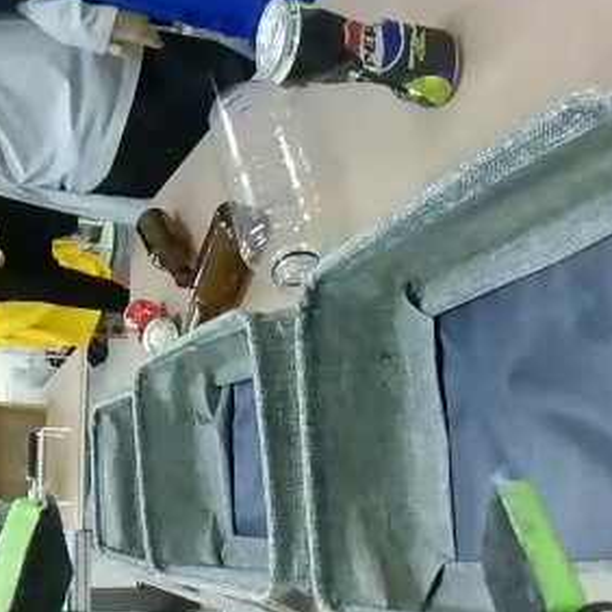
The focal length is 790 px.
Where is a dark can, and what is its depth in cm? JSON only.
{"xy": [307, 46], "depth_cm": 46.9}
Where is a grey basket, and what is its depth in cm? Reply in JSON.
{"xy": [602, 168], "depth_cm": 34.4}
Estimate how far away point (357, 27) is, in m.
0.48
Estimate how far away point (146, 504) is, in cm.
77.7
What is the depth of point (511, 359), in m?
0.43
